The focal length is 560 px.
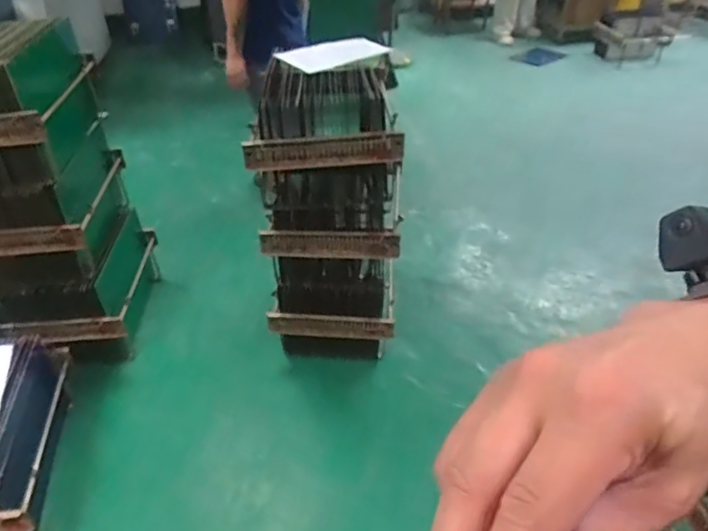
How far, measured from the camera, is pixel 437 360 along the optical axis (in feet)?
6.577

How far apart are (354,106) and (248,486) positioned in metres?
1.217

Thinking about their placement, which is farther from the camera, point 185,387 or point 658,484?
point 185,387

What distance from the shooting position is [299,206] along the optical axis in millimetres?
1618

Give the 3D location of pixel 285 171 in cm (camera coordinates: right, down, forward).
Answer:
(-18.7, -25.6, 151.1)

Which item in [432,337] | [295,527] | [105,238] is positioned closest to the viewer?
[295,527]

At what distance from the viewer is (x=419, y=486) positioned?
60.16 inches

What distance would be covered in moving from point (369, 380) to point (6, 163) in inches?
51.53

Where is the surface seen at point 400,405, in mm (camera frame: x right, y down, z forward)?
(150, 465, 1869)

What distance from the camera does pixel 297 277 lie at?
5.858ft

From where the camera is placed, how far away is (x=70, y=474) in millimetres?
1497

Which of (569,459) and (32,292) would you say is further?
(32,292)

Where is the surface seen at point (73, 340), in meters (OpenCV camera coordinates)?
(-0.957, 0.255, 1.835)

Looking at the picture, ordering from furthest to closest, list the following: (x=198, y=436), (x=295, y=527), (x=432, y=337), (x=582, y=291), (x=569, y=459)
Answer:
(x=582, y=291) > (x=432, y=337) > (x=198, y=436) > (x=295, y=527) > (x=569, y=459)

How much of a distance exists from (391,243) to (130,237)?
1060mm

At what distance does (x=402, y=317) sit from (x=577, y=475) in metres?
1.961

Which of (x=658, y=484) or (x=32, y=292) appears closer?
(x=658, y=484)

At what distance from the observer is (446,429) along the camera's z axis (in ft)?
6.005

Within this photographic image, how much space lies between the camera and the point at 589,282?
243.7 centimetres

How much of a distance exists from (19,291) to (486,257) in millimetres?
1870

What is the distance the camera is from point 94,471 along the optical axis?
4.992 ft

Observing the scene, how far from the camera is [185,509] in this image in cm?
151.1

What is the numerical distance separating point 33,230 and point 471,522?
1769mm
